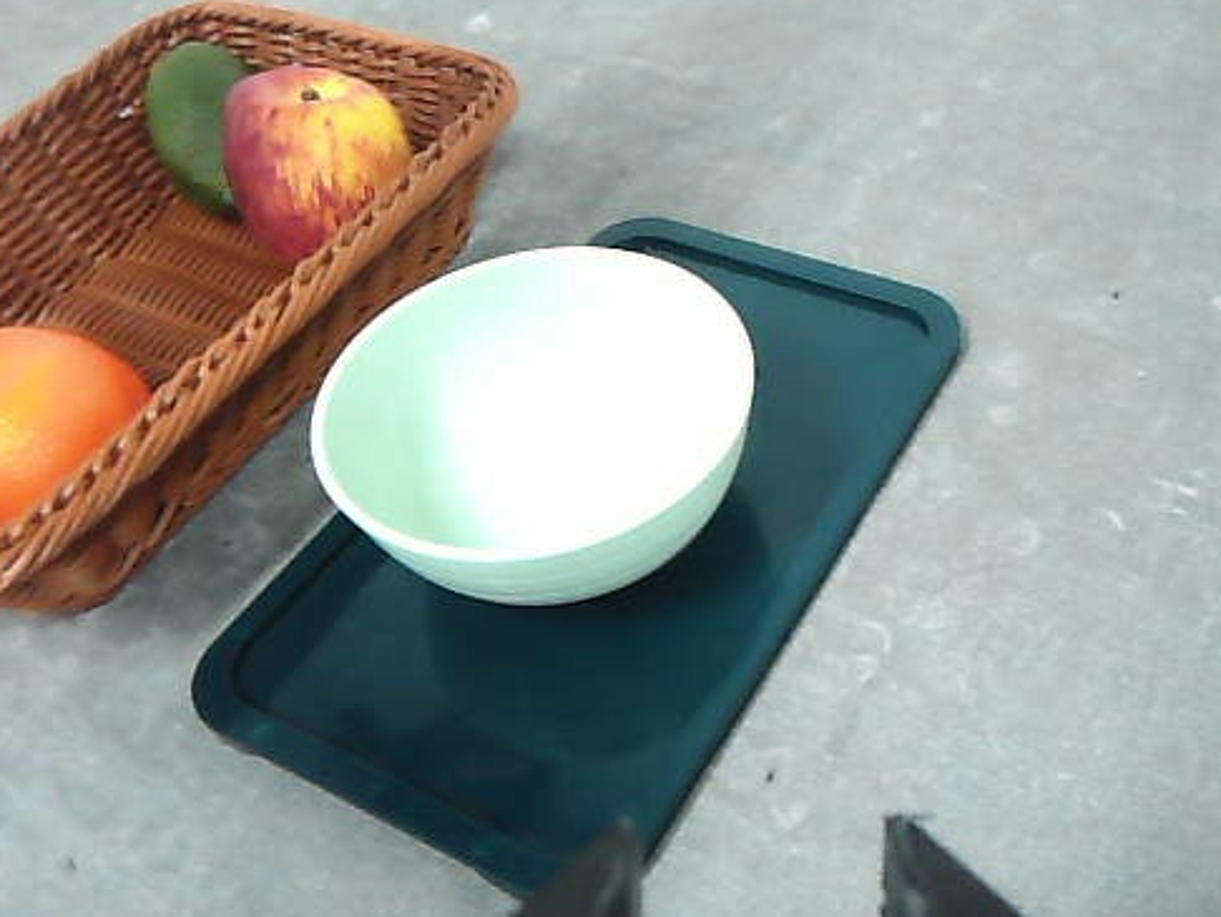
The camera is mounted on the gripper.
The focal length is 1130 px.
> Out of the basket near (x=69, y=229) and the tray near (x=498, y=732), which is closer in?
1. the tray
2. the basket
1
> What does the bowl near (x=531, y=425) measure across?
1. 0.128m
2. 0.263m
1
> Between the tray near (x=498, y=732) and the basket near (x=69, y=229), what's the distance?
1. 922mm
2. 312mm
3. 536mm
2
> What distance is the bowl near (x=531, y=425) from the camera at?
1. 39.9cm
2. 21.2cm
1
